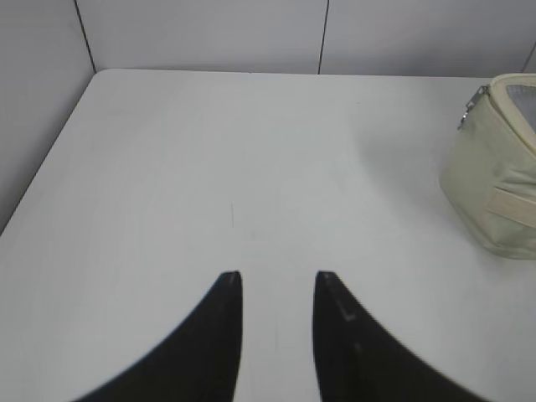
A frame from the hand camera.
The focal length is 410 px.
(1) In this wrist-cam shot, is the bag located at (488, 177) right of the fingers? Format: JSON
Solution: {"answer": true}
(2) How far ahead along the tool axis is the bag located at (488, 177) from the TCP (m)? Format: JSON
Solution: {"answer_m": 0.282}
